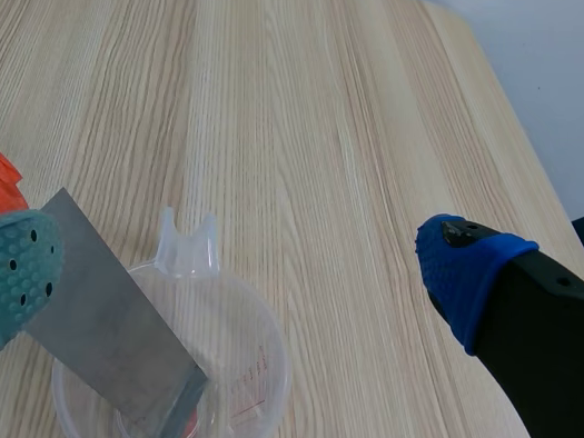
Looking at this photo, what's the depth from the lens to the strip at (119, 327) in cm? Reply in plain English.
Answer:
From the lens, the strip at (119, 327) is about 18.3 centimetres away.
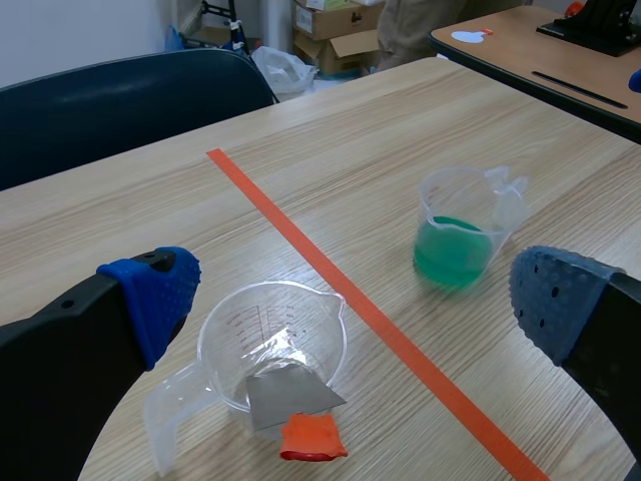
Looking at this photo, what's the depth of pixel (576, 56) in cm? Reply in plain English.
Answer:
From the lens, pixel (576, 56) is about 82.6 centimetres away.
